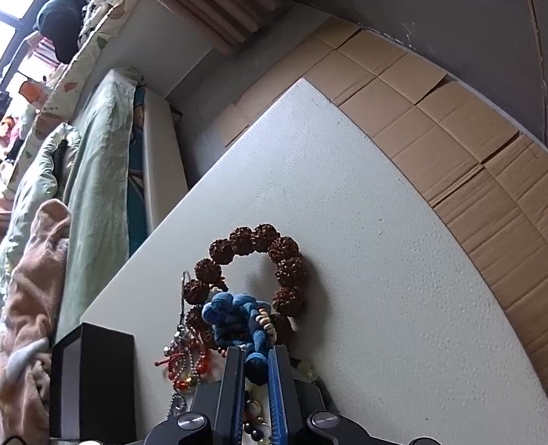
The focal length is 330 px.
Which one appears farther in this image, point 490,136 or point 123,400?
point 490,136

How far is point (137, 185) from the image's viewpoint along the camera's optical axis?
870 millimetres

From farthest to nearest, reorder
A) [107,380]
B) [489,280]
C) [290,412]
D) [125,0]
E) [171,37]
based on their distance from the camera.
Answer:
[171,37], [125,0], [489,280], [107,380], [290,412]

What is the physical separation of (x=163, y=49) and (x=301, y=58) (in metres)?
0.77

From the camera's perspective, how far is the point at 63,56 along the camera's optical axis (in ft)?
4.65

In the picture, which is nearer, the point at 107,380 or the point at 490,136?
the point at 107,380

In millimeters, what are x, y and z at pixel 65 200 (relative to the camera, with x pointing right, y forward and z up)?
(-557, 769, 78)

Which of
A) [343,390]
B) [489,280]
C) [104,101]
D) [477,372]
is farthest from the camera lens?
[104,101]

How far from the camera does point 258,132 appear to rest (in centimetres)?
29.8

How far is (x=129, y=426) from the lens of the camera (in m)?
0.24

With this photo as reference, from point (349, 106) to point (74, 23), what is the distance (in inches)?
65.31

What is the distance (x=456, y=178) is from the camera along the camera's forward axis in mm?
605

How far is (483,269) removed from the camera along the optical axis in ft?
1.66

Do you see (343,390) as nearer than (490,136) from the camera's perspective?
Yes

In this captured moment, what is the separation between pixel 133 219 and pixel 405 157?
64.6 cm

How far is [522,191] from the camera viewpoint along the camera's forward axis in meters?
0.50

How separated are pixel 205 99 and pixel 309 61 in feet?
2.03

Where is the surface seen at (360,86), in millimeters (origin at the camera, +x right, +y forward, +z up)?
(253, 893, 403)

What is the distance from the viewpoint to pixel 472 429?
104 millimetres

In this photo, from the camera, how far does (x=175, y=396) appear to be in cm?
23.2

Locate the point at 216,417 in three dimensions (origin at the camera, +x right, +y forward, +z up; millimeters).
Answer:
(-15, 75, -51)

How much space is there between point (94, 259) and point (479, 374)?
595 mm

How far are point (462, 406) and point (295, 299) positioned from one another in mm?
109
